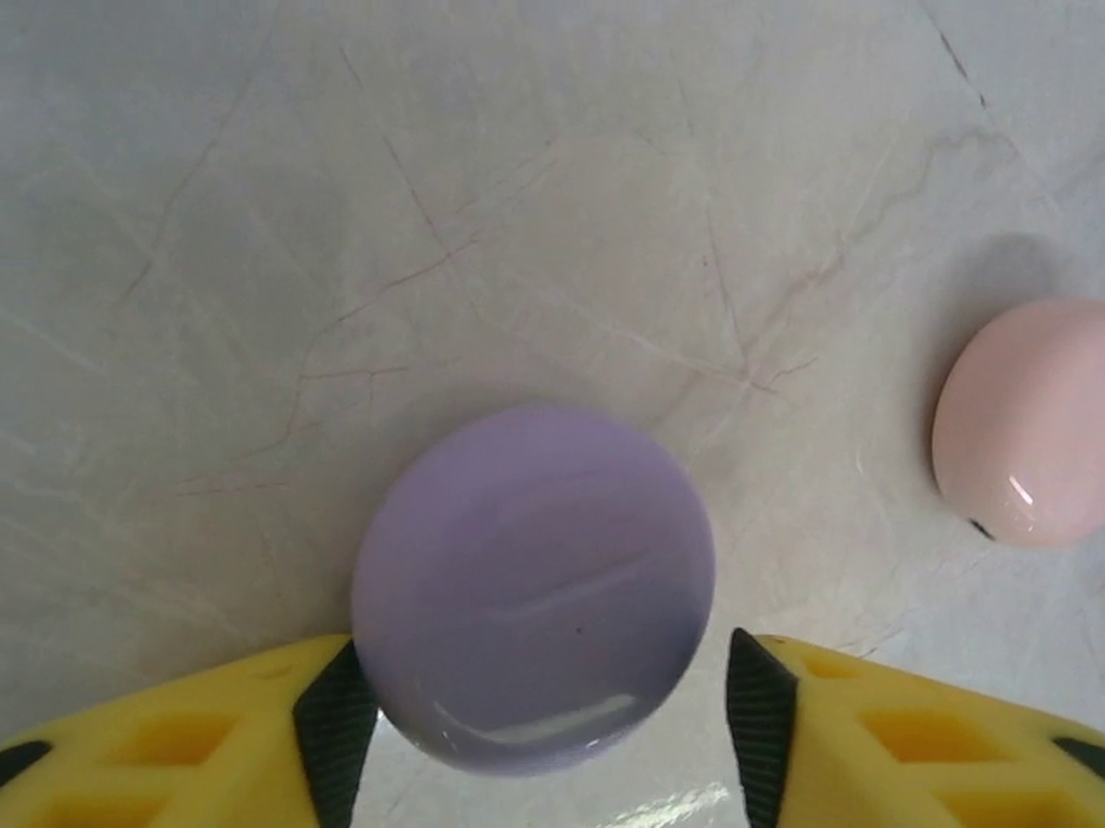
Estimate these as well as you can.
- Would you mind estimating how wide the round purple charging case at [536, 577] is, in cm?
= 4.7
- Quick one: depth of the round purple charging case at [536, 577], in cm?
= 7.9
